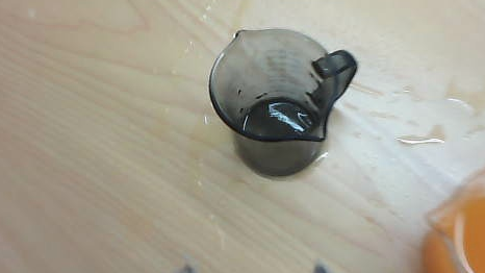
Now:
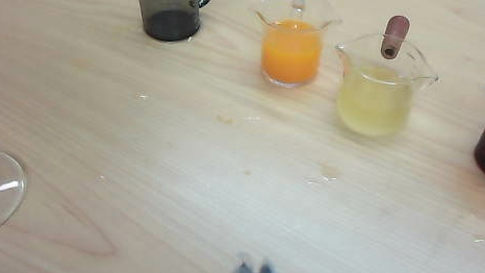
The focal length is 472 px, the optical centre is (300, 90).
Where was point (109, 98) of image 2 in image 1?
out of view
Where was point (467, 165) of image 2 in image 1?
out of view
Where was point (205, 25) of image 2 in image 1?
[331, 136]
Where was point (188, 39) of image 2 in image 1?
[306, 171]
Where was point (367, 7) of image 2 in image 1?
out of view
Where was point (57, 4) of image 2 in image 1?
[108, 75]
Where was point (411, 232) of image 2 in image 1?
out of view
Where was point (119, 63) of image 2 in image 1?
[195, 226]
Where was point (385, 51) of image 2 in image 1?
out of view
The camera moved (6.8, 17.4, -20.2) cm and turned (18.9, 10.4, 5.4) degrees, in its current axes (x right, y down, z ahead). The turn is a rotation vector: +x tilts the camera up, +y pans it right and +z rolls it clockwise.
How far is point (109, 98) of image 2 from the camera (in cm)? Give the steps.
Same point in image 1: out of view, so can't triangulate
Depth ≈ 36.8 cm
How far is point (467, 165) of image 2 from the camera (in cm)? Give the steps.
Same point in image 1: out of view, so can't triangulate
Depth ≈ 35.3 cm
